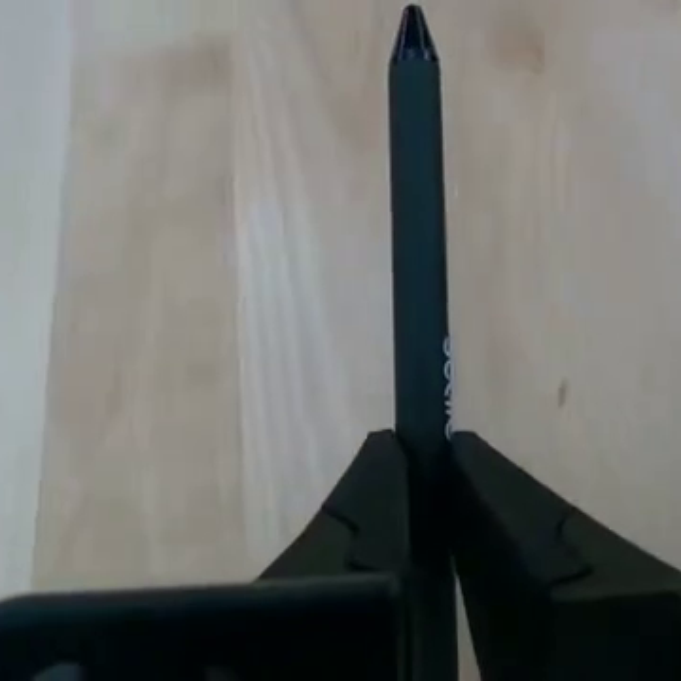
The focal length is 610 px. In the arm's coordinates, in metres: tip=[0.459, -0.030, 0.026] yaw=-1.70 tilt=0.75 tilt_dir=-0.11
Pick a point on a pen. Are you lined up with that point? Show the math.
Pen: pixel (417, 227)
Going straight down, the gripper lands at: (428, 453)
Gap right in the picture ≈ -0.002 m
Gap up in the picture ≈ 0.031 m
Picture right, in the arm's axes = (cos(yaw), sin(yaw)) = (cos(-1.70), sin(-1.70)) = (-0.129, -0.992)
Picture up, in the arm's axes = (-sin(yaw), cos(yaw)) = (0.992, -0.129)
Move = gap right × picture right + gap up × picture up = -0.002 × (-0.129, -0.992) + 0.031 × (0.992, -0.129) = (0.031, -0.002) m
Goal = tip + move = (0.459, -0.030) + (0.031, -0.002) = (0.490, -0.032) m
Length of the move = √(0.031² + (-0.002)²) = 0.031 m
Lined up (within 0.02 m)? 0.031 ≥ 0.02, so no
